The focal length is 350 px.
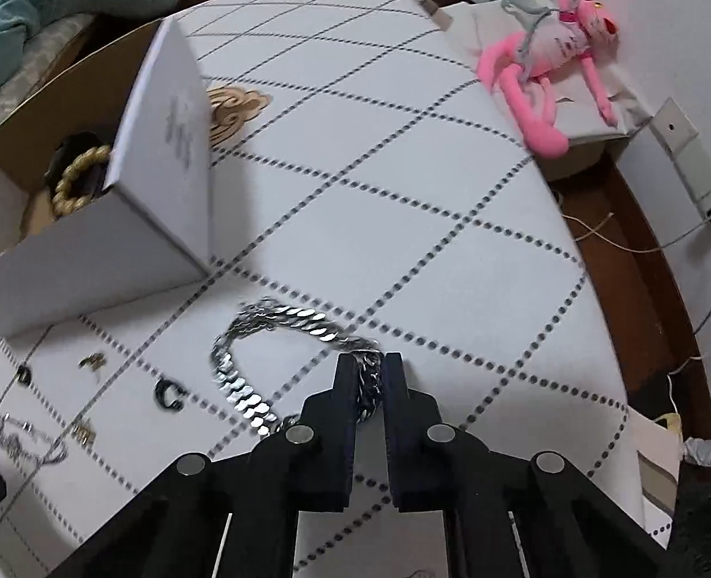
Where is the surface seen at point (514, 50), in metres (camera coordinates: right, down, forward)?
(0.287, -0.433, 0.490)

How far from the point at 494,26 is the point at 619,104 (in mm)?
301

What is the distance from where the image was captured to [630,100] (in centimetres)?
42.8

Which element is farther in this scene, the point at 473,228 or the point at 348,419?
the point at 473,228

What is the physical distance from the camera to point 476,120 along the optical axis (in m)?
0.164

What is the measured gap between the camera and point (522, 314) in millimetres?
131

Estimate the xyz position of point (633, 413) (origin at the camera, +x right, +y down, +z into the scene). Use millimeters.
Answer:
(174, 81, 162)

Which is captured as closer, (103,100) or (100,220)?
(100,220)

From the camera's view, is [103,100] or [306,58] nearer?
[103,100]

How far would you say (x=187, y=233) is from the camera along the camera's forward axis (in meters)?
0.128

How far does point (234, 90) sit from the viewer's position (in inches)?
7.40

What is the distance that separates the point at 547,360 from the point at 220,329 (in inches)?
5.25

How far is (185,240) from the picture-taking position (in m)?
0.124

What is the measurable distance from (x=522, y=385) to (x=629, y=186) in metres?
0.688

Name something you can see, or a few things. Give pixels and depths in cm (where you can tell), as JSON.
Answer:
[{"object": "white table", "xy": [429, 229], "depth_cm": 14.6}, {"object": "gold bead bracelet", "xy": [72, 173]}, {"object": "thick silver curb chain", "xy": [257, 344]}, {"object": "pink plush toy", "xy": [544, 57], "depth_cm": 46.8}]

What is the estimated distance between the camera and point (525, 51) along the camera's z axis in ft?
1.532

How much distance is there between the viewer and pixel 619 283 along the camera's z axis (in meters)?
0.559

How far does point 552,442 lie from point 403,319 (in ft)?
0.258
